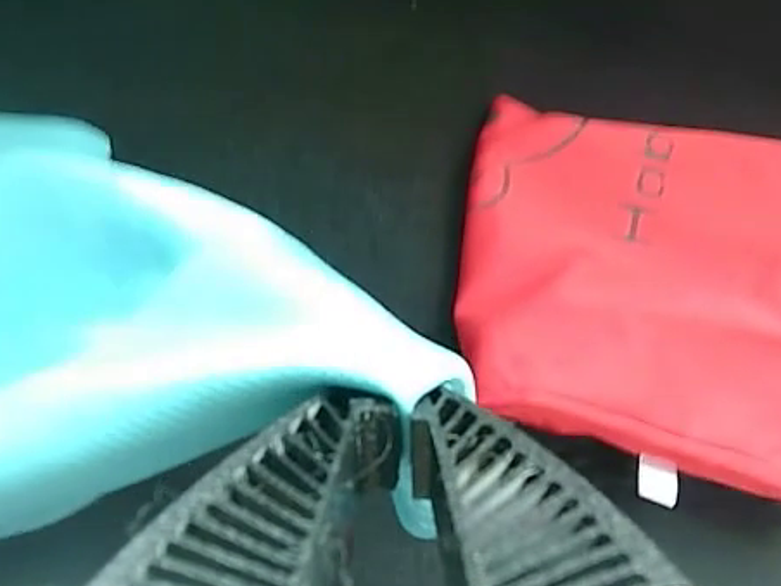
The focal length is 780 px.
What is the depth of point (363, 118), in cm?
32.4
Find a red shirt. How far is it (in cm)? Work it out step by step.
Location: (673, 305)
Opposite edges: (645, 496), (688, 128)
Apparent size = sqrt((688 - 645)^2 + (496 - 128)^2) = 371 px
Actual size ≈ 14.6 cm
Depth = focal length * actual size / apparent size = 780 * 14.6 / 371 = 30.7 cm
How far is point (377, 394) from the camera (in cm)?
12.9
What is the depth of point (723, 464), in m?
0.272
